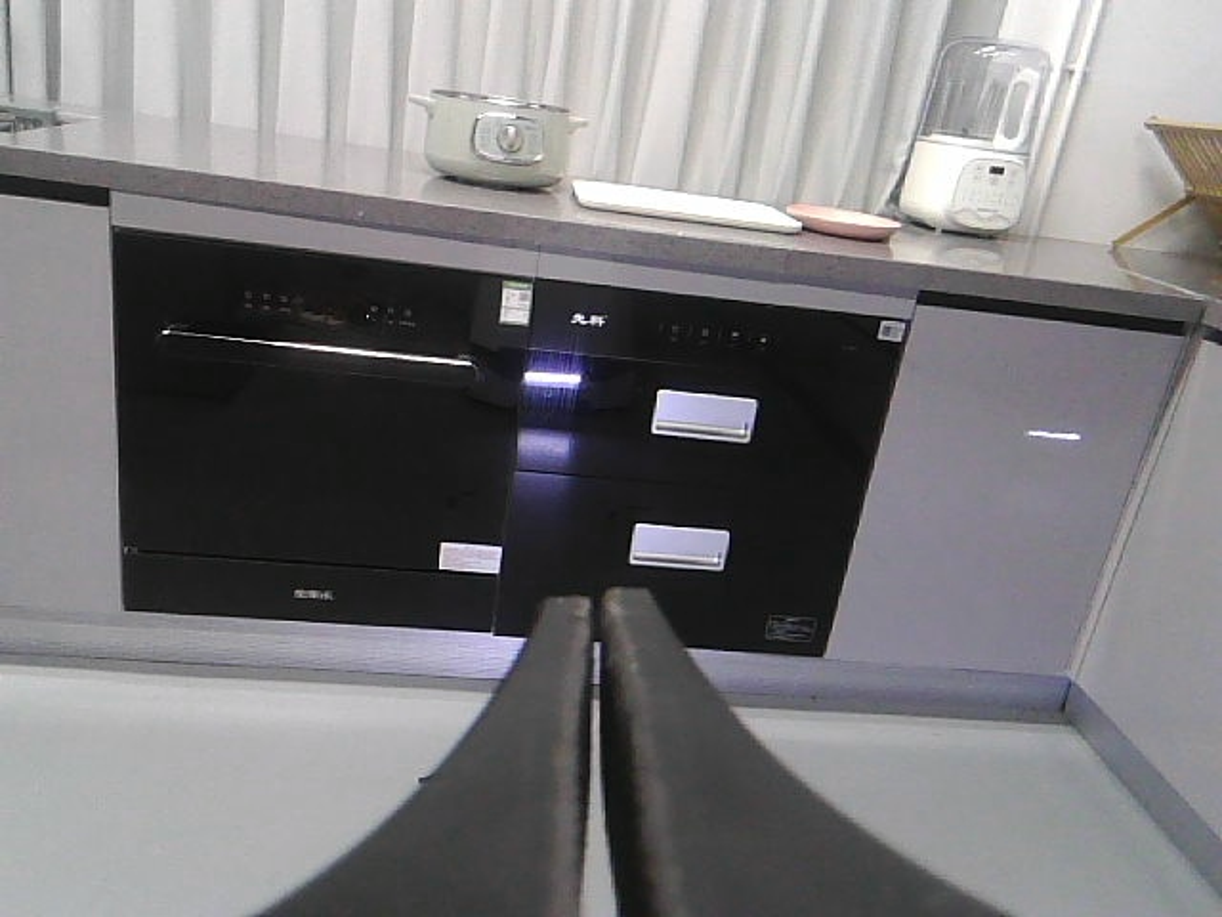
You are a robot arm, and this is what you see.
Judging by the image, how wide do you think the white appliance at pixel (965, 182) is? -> 21.8 centimetres
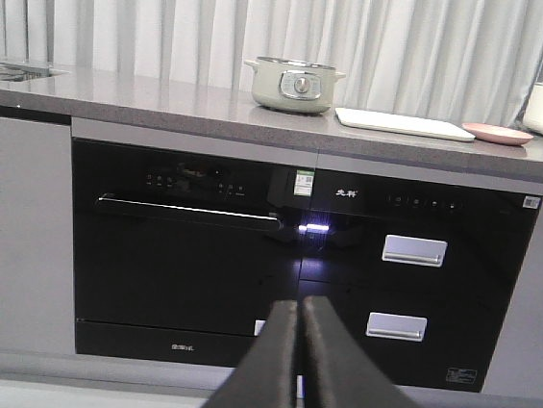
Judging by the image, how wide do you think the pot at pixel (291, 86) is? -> 13.4 centimetres
